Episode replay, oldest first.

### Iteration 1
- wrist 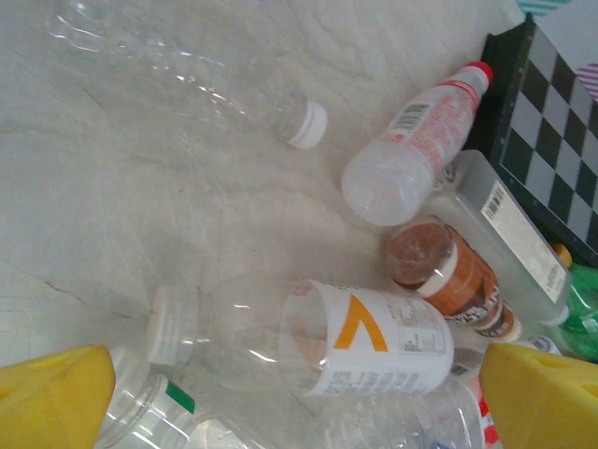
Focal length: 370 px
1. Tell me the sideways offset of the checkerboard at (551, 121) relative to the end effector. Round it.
26 centimeters to the right

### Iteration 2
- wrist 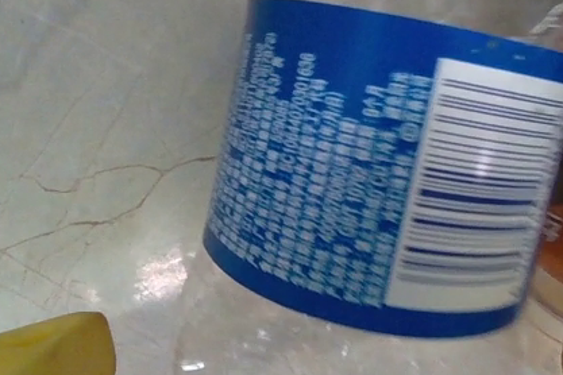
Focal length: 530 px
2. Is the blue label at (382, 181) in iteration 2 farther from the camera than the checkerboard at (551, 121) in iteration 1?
No

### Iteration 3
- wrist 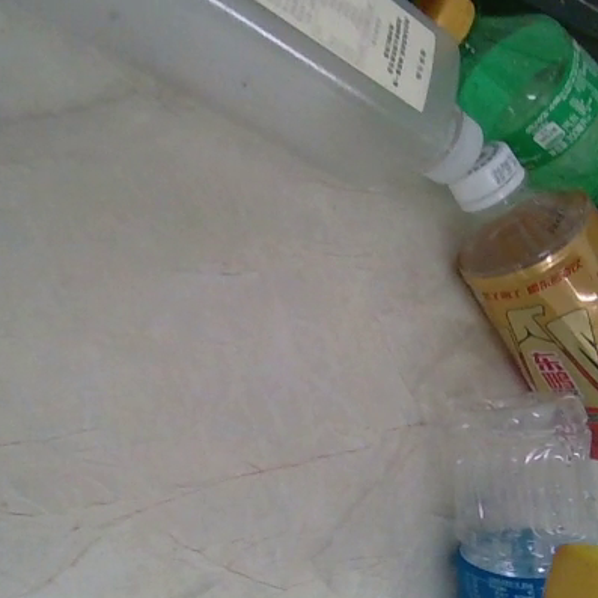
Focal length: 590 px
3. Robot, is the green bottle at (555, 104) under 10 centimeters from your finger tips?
No

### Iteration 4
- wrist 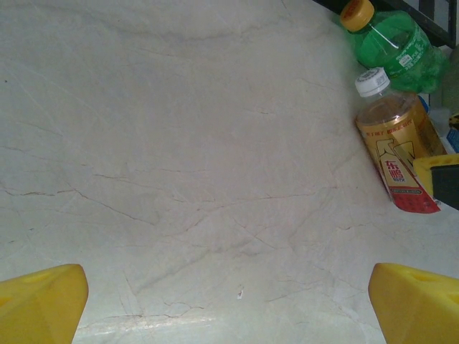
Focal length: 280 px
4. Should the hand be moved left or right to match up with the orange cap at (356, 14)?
Right
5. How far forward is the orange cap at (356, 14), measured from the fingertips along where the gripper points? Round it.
Roughly 25 centimeters
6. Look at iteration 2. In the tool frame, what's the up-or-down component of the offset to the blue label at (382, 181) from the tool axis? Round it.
4 centimeters up

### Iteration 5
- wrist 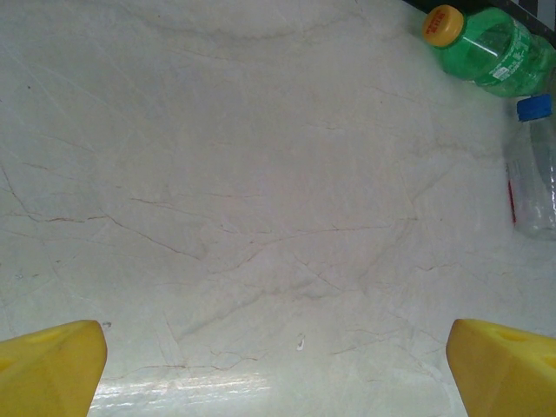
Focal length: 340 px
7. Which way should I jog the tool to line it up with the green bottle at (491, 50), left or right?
Right
